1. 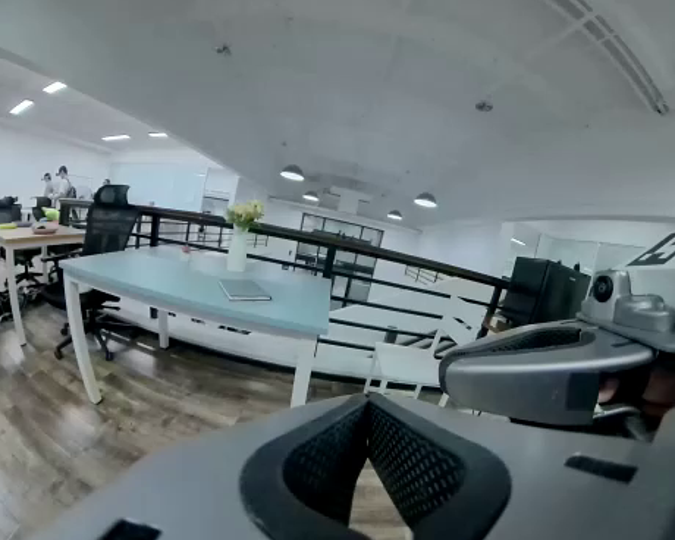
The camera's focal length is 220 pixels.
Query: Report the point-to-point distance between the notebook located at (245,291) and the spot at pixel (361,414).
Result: Best guess: 0.82 m.
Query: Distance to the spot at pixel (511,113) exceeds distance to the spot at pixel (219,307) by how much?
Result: About 1.26 m further away.
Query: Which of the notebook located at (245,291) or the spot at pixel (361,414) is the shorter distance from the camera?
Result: The spot at pixel (361,414), it seems.
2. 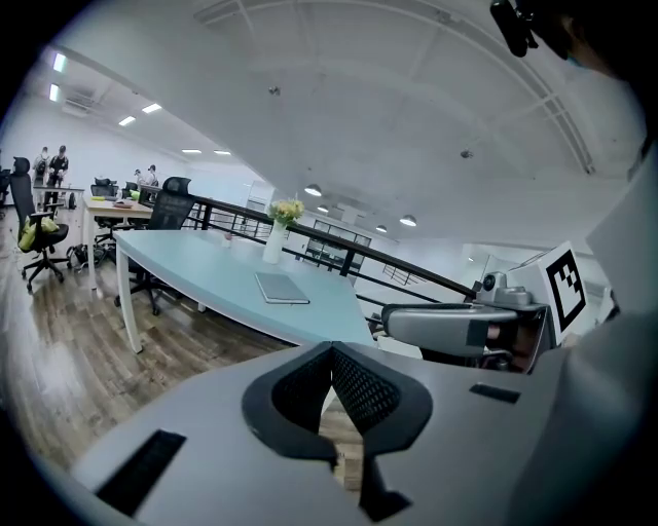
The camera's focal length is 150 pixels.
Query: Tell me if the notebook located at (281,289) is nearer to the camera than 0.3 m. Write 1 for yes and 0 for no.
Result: 0
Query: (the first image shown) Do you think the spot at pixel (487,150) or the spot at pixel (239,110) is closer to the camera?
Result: Should be the spot at pixel (487,150).
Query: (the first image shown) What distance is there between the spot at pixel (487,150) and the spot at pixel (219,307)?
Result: The distance is about 3.99 m.
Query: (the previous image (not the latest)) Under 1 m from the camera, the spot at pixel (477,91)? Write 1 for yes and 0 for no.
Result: 0
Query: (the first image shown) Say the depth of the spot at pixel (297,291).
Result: The camera is 1.01 m from the spot at pixel (297,291).
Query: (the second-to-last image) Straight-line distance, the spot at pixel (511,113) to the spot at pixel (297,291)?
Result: The distance is about 3.14 m.
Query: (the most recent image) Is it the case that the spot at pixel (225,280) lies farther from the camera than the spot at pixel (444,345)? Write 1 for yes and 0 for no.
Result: 1
